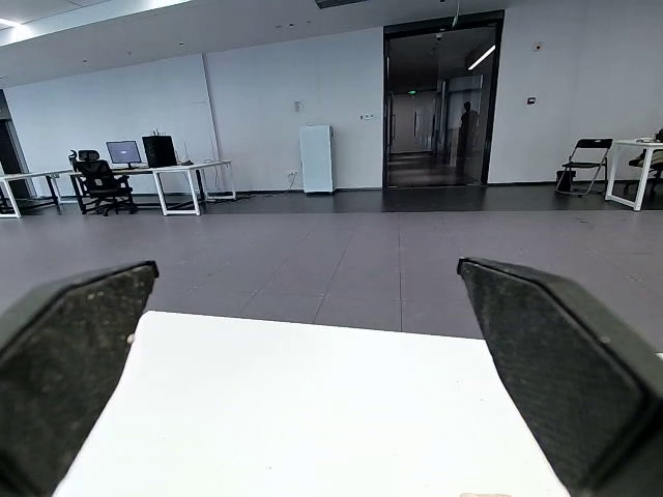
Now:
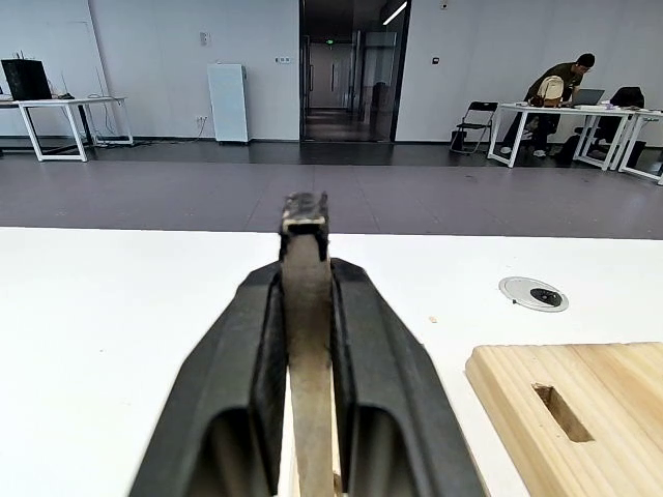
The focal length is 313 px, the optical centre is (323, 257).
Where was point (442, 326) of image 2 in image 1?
hidden
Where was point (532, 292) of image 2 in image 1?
out of view
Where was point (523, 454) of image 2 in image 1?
out of view
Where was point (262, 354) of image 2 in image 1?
on the gripper
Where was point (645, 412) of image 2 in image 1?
out of view
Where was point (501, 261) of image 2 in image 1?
out of view
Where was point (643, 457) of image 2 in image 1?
out of view
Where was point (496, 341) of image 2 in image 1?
out of view
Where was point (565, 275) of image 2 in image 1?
out of view
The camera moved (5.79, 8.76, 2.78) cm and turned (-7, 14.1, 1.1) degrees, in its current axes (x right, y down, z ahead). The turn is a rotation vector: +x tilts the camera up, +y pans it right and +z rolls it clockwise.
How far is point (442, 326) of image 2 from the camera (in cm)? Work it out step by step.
Same point in image 1: hidden, so can't triangulate
Depth by eye ≈ 27.9 cm
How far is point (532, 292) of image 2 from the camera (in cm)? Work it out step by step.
Same point in image 1: out of view, so can't triangulate
Depth by eye ≈ 32.7 cm
